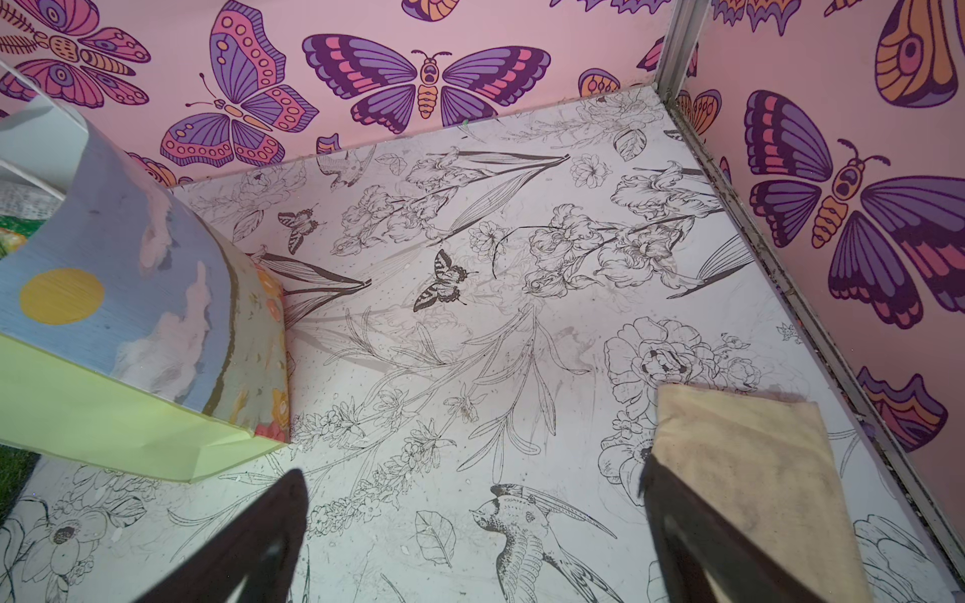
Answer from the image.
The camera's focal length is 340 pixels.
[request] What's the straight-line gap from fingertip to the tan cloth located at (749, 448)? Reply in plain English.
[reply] About 30.9 cm.
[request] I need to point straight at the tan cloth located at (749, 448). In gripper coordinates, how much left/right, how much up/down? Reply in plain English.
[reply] Move 23.1 cm right and 14.8 cm down.
